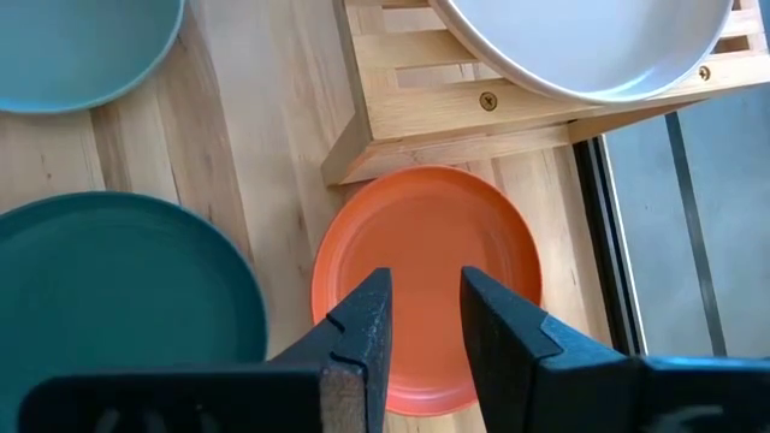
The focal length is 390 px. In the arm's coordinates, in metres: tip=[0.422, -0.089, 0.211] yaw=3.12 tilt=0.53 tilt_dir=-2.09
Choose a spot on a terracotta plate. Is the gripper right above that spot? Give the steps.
Terracotta plate: at (421, 242)
Spot straight below the gripper: (336, 265)
Offset right in the picture ≈ 0.073 m
Offset up in the picture ≈ 0.019 m
Picture right, in the arm's axes = (cos(yaw), sin(yaw)) = (cos(3.12), sin(3.12)) = (-1.000, 0.022)
Picture up, in the arm's axes = (-sin(yaw), cos(yaw)) = (-0.022, -1.000)
Move = offset right × picture right + offset up × picture up = 0.073 × (-1.000, 0.022) + 0.019 × (-0.022, -1.000) = (-0.073, -0.017) m
Target = tip + move = (0.422, -0.089) + (-0.073, -0.017) = (0.349, -0.106) m
Distance to move = √((-0.073)² + (-0.017)²) = 0.075 m
Lined up (within 0.02 m)? 0.075 ≥ 0.02, so no
